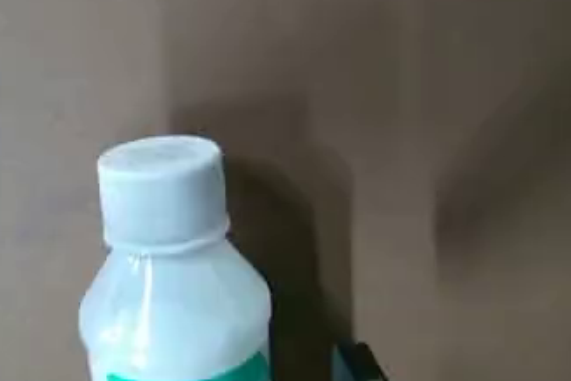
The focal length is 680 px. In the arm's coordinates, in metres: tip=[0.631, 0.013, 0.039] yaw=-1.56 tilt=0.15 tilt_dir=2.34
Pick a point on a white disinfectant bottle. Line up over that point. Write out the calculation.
White disinfectant bottle: at (173, 315)
Spot straight below the gripper: (148, 353)
Error right in the picture ≈ 0.006 m
Error up in the picture ≈ 0.013 m
Picture right, in the arm's axes = (cos(yaw), sin(yaw)) = (cos(-1.56), sin(-1.56)) = (0.011, -1.000)
Picture up, in the arm's axes = (-sin(yaw), cos(yaw)) = (1.000, 0.011)
Move = error right × picture right + error up × picture up = 0.006 × (0.011, -1.000) + 0.013 × (1.000, 0.011) = (0.013, -0.006) m
New position = tip + move = (0.631, 0.013) + (0.013, -0.006) = (0.644, 0.007) m
Length of the move = √(0.013² + (-0.006)²) = 0.014 m
Already lined up (within 0.02 m)? 0.014 < 0.02, so yes
